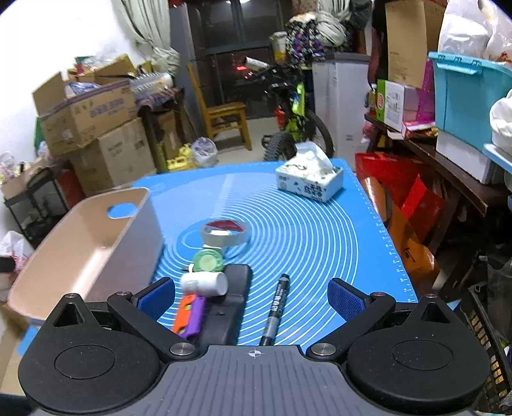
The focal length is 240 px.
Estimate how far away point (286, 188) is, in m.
0.550
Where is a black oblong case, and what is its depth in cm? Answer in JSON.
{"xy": [229, 307], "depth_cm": 30.4}
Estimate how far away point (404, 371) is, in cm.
4.2
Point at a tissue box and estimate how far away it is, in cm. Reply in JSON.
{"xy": [309, 181], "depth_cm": 49.5}
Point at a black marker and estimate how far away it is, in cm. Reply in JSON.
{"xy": [276, 307], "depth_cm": 29.6}
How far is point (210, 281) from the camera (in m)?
0.311
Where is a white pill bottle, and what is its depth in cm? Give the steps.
Pixel: (205, 284)
Endpoints: (204, 271), (204, 296)
Apparent size = 296 - 271 = 25 px
Physical size ≈ 3.5 cm
Distance = focal length · physical size / apparent size = 240 · 3.5 / 25 = 33.6 cm
